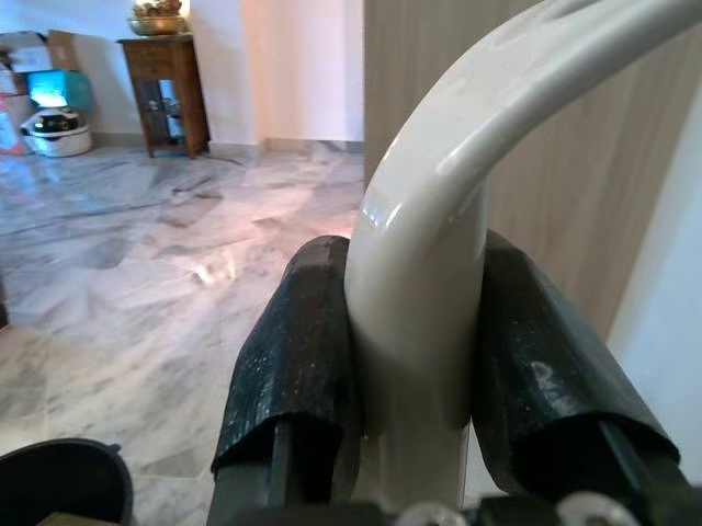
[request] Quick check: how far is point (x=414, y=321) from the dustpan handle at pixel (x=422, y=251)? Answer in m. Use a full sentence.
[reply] The segment joining point (x=414, y=321) and the dustpan handle at pixel (x=422, y=251) has a length of 0.010 m.
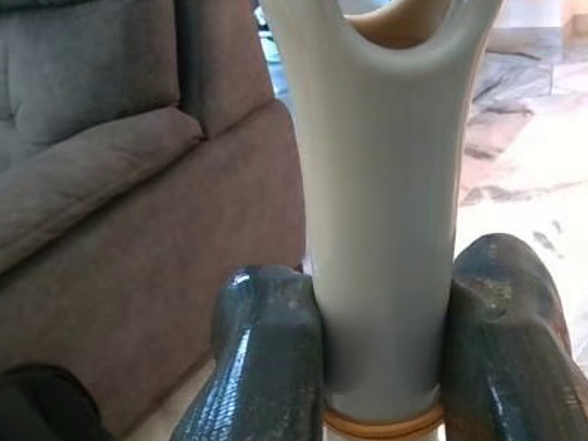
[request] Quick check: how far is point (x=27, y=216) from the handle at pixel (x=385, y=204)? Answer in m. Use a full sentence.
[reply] The segment joining point (x=27, y=216) and the handle at pixel (x=385, y=204) has a length of 0.867 m.
